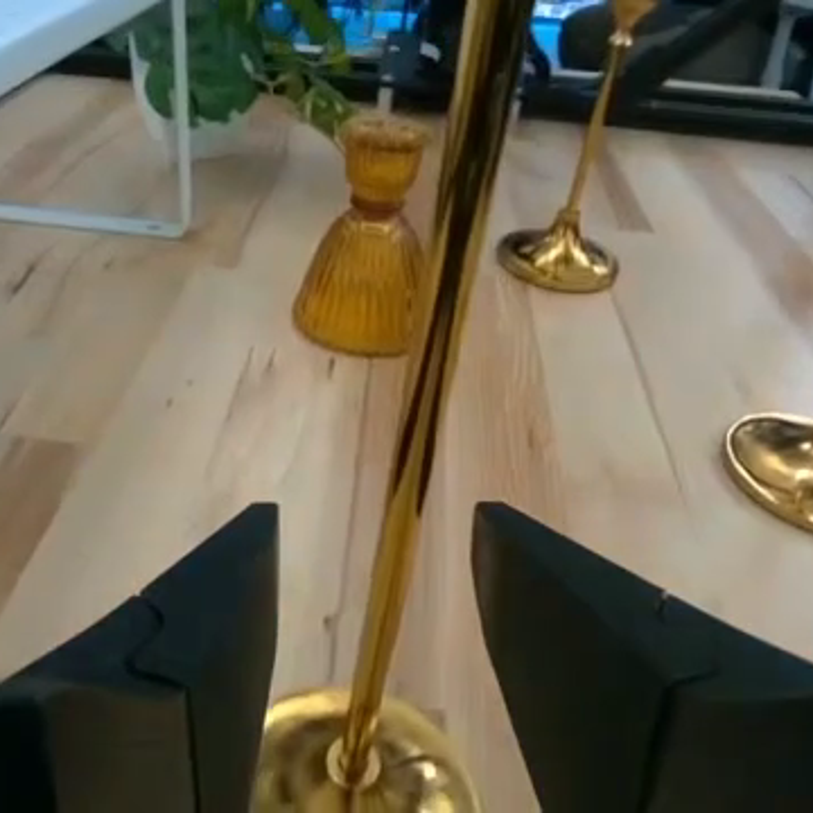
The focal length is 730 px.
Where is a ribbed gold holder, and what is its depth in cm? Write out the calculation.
Pixel: (366, 267)
Endpoints: (346, 350), (392, 119)
Apparent span = √((392 − 346)² + (350 − 119)²) = 236 px
True span ≈ 10.1 cm
Distance from the camera = focal length × true span / apparent span = 730 × 10.1 / 236 = 31.2 cm
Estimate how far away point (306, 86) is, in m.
0.48
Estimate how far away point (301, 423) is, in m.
0.30
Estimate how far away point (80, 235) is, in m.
0.42
